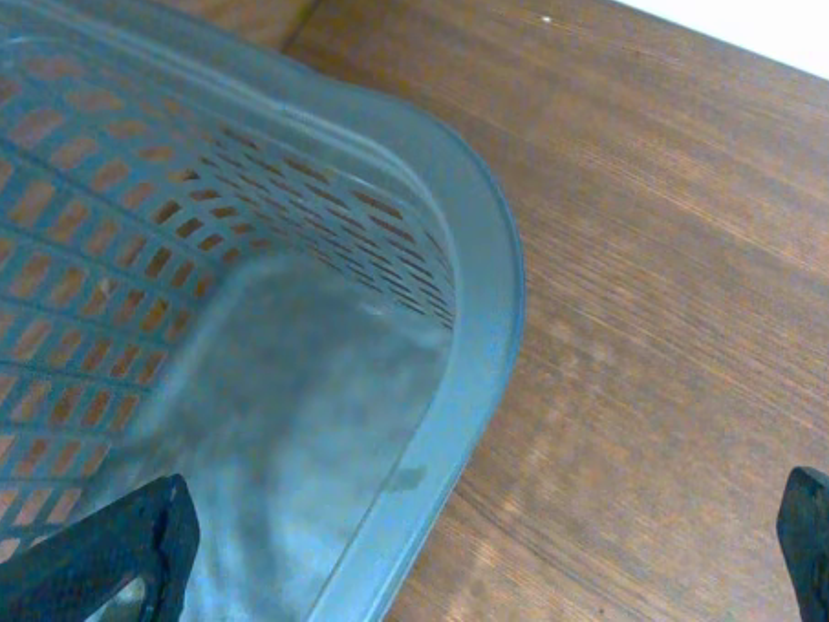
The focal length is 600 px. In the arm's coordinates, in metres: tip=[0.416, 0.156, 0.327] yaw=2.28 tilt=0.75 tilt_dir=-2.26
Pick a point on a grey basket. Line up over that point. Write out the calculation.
Grey basket: pixel (138, 156)
Going straight down, the gripper lands at: (566, 477)
Error right in the picture: about -0.239 m
Error up in the picture: about 0.179 m
Picture right, in the arm's axes = (cos(yaw), sin(yaw)) = (cos(2.28), sin(2.28)) = (-0.651, 0.759)
Picture up, in the arm's axes = (-sin(yaw), cos(yaw)) = (-0.759, -0.651)
Move = error right * picture right + error up * picture up = -0.239 * (-0.651, 0.759) + 0.179 * (-0.759, -0.651) = (0.020, -0.298) m
Target = tip + move = (0.416, 0.156) + (0.020, -0.298) = (0.436, -0.142) m
Distance to move = sqrt(0.020^2 + (-0.298)^2) = 0.299 m
Already lined up (within 0.02 m)? 0.299 >= 0.02, so no
